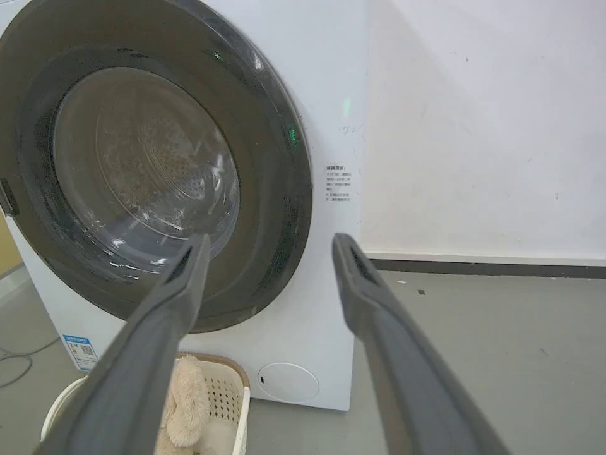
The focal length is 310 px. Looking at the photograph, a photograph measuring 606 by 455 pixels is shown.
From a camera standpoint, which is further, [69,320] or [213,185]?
[69,320]

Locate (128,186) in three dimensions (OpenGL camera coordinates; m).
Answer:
(-0.286, 0.068, -0.477)

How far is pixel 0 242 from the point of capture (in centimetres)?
92.2

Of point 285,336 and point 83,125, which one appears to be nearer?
point 83,125

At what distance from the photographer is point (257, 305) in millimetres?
440

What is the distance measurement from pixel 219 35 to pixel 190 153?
0.607ft

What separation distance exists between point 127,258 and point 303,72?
1.322ft

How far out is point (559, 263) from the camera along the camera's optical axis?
962 mm

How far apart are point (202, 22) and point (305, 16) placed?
10.6cm

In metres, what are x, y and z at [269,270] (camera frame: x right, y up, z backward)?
(-0.045, -0.059, -0.415)

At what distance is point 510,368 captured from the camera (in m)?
0.709

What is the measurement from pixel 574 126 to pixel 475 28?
0.343 meters

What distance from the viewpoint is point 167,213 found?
493 millimetres

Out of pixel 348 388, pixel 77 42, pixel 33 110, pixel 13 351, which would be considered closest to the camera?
pixel 77 42

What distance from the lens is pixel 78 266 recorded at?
18.32 inches

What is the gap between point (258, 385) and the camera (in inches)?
22.83

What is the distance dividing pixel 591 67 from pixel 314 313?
0.847 m

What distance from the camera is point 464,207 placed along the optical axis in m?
0.910

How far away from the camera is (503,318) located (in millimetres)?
844

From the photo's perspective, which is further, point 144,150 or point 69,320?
point 69,320

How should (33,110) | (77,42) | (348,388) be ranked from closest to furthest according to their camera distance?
(77,42), (33,110), (348,388)

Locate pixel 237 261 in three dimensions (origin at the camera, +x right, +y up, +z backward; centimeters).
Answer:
(-9.3, -5.0, -43.4)

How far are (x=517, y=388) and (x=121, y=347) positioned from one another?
0.823m
